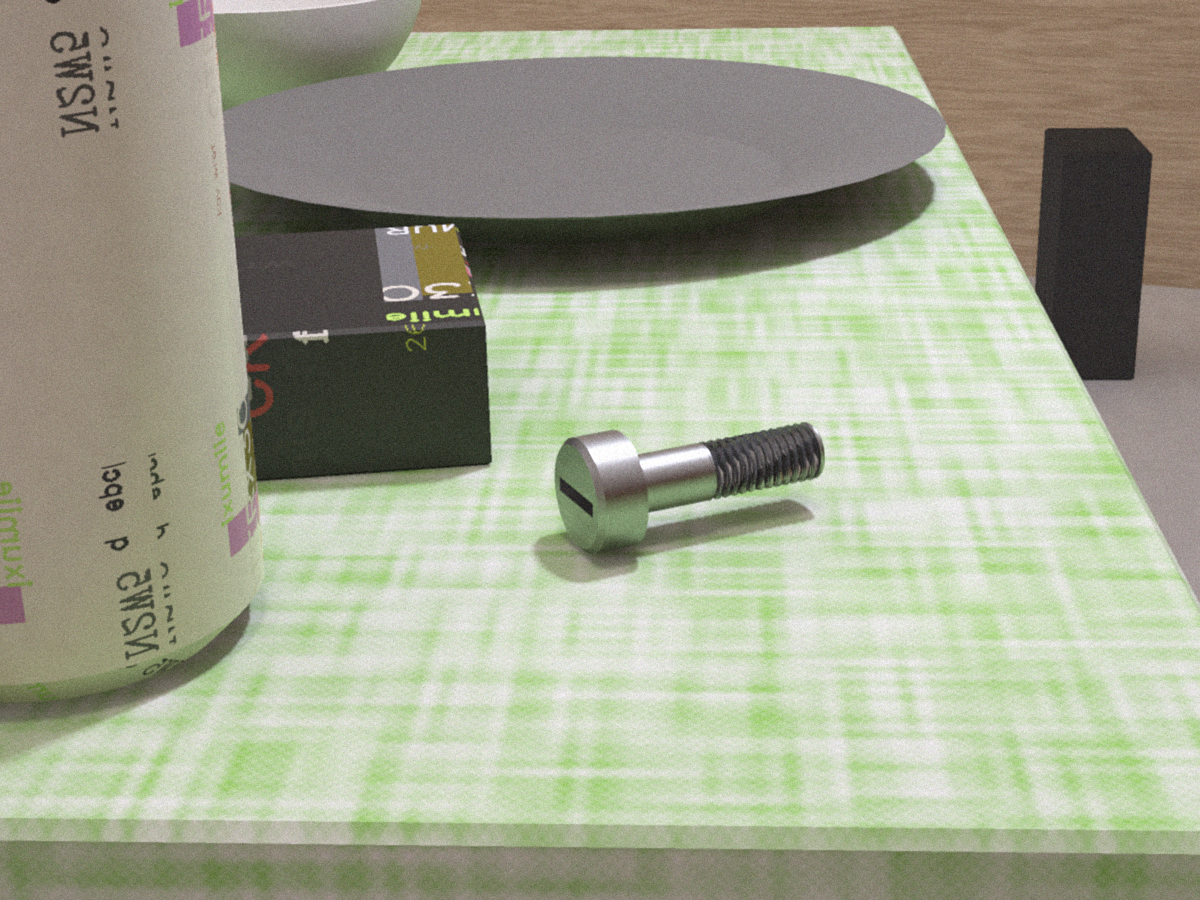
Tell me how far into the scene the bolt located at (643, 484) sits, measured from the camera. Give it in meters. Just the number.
0.306

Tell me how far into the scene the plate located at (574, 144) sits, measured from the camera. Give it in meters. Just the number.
0.577

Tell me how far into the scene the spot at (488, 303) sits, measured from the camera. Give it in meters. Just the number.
0.443

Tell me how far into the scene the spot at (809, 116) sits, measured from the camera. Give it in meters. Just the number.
0.573

